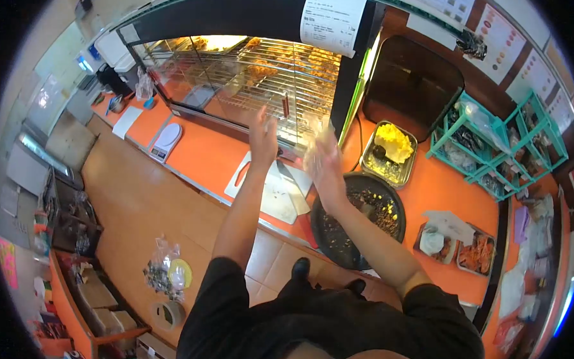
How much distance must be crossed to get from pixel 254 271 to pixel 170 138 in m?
1.147

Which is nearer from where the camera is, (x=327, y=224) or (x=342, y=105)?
(x=342, y=105)

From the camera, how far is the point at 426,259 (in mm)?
566

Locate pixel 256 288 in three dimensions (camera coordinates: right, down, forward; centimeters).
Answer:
(-23.9, 83.0, 132.4)

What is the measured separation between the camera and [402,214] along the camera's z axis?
0.619m

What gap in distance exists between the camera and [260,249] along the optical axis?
1.438 metres

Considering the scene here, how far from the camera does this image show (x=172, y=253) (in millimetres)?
1392

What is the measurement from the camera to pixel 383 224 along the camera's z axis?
63.1 centimetres

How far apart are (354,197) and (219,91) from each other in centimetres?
82.0

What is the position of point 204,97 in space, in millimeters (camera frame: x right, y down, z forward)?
(-449, -452, 939)

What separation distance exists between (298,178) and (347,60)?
518 millimetres

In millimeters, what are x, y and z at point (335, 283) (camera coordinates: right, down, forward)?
(343, 737, 1231)

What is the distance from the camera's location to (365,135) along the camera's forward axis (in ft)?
2.676

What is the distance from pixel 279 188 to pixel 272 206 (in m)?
0.077

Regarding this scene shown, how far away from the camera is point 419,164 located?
0.724 meters

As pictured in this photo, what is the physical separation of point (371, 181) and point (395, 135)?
0.822ft

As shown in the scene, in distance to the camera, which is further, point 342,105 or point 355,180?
point 355,180

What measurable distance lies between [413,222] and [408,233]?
50mm

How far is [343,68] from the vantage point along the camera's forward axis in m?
0.296

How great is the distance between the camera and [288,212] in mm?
699
